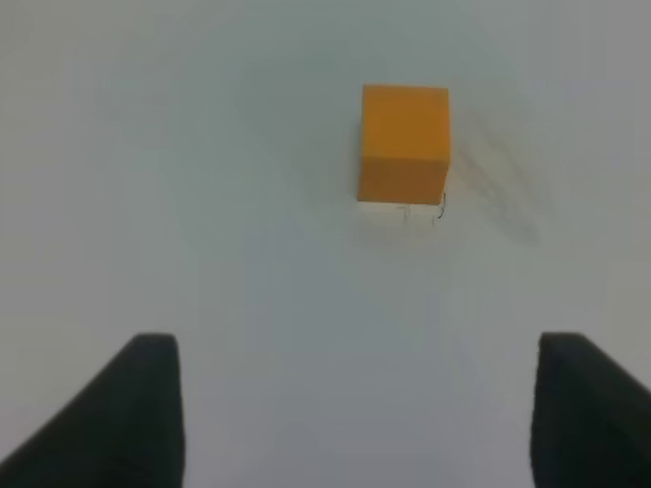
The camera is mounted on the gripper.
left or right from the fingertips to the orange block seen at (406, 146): Right
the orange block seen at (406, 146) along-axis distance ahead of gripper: 9.1 inches
